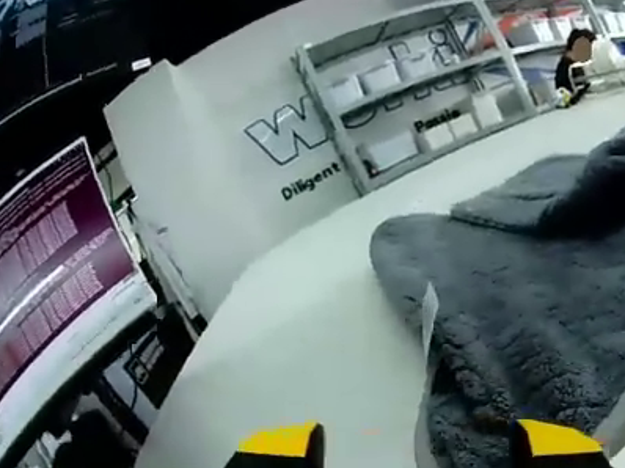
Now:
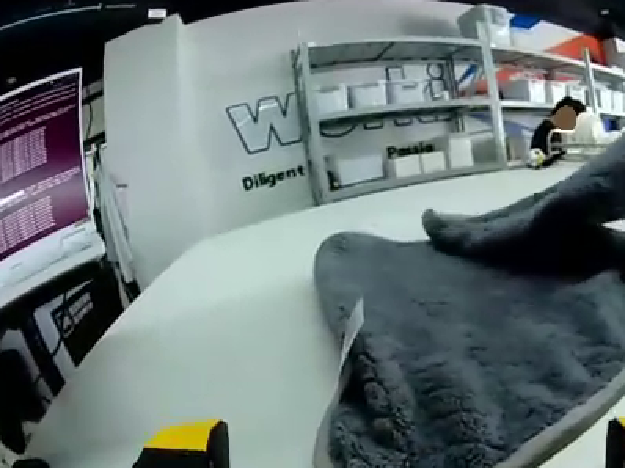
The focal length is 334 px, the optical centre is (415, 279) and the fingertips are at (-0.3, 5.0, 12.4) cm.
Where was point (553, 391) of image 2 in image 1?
out of view
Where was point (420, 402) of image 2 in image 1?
[513, 379]
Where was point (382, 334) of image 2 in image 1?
[458, 315]
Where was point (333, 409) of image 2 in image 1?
[427, 402]
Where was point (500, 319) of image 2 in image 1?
[567, 272]
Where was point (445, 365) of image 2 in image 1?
[526, 331]
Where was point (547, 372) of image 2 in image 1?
out of view
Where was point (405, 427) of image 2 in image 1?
[509, 411]
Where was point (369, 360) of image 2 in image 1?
[454, 347]
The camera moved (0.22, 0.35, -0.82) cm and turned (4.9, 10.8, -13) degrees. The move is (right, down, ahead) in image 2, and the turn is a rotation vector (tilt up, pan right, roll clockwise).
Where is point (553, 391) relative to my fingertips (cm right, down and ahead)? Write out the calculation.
Match in image 1: out of view, so can't triangulate
Estimated depth ≈ 14.4 cm
Right of the camera ≈ 6.6 cm
Down from the camera ≈ 5.4 cm
Offset = (right, down, depth) - fingertips = (6.6, 5.4, 14.4) - (-0.3, 5.0, 12.4) = (6.9, 0.4, 2.0) cm
Between the fingers? no
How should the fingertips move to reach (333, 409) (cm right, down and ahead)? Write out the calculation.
Match in image 1: (427, 402)
Lens distortion: too large to triangulate
Estimated depth ≈ 15.5 cm
Right of the camera ≈ -4.1 cm
Down from the camera ≈ 6.5 cm
Offset = (right, down, depth) - fingertips = (-4.1, 6.5, 15.5) - (-0.3, 5.0, 12.4) = (-3.8, 1.5, 3.1) cm
Between the fingers? no
